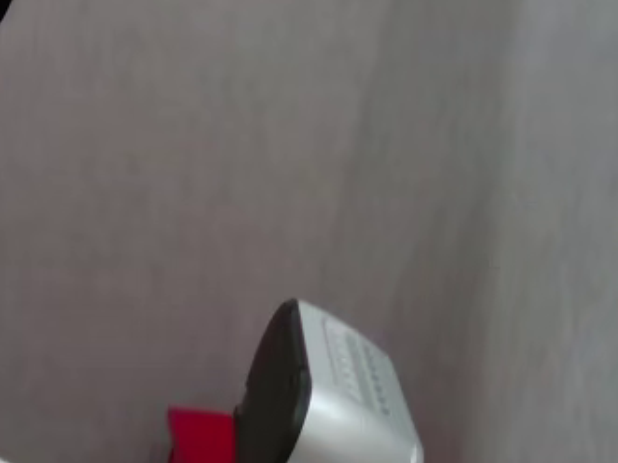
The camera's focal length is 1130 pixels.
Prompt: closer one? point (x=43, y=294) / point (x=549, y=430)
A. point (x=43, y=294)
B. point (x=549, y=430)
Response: B. point (x=549, y=430)

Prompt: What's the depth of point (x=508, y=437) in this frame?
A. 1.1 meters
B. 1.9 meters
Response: A. 1.1 meters

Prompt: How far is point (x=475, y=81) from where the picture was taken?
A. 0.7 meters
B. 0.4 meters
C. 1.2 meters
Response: C. 1.2 meters

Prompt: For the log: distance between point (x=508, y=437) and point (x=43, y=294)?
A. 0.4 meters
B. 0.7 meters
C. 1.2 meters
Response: B. 0.7 meters

